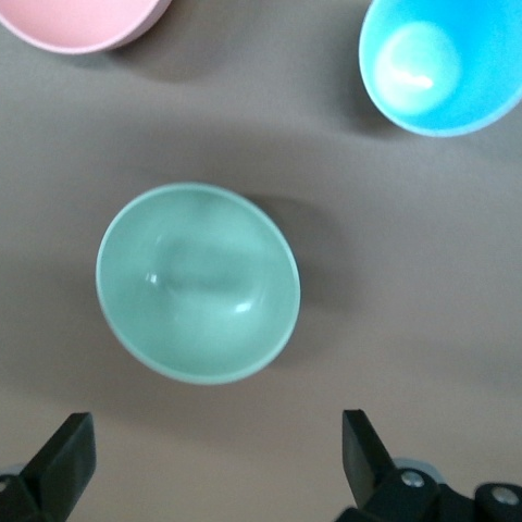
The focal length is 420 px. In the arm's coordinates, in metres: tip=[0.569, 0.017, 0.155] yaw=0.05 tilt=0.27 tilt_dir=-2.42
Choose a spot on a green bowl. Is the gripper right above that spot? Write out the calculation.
Green bowl: at (197, 274)
Where the gripper would land: (271, 294)
Offset right in the image ≈ -0.059 m
Offset up in the image ≈ 0.006 m
Image right, in the arm's axes = (cos(yaw), sin(yaw)) = (cos(0.05), sin(0.05)) = (0.999, 0.050)
Image up, in the arm's axes = (-sin(yaw), cos(yaw)) = (-0.050, 0.999)
Move = offset right × image right + offset up × image up = -0.059 × (0.999, 0.050) + 0.006 × (-0.050, 0.999) = (-0.059, 0.003) m
New position = tip + move = (0.569, 0.017) + (-0.059, 0.003) = (0.510, 0.020) m
Distance to move = √((-0.059)² + 0.003²) = 0.059 m
Lined up (within 0.02 m)? 0.059 ≥ 0.02, so no
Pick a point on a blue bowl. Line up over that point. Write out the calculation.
Blue bowl: at (448, 64)
Where the gripper would land: (271, 294)
Offset right in the image ≈ 0.102 m
Offset up in the image ≈ 0.144 m
Image right, in the arm's axes = (cos(yaw), sin(yaw)) = (cos(0.05), sin(0.05)) = (0.999, 0.050)
Image up, in the arm's axes = (-sin(yaw), cos(yaw)) = (-0.050, 0.999)
Move = offset right × image right + offset up × image up = 0.102 × (0.999, 0.050) + 0.144 × (-0.050, 0.999) = (0.095, 0.149) m
New position = tip + move = (0.569, 0.017) + (0.095, 0.149) = (0.664, 0.166) m
Distance to move = √(0.095² + 0.149²) = 0.177 m
Lined up to begin with (within 0.02 m)? 0.177 ≥ 0.02, so no
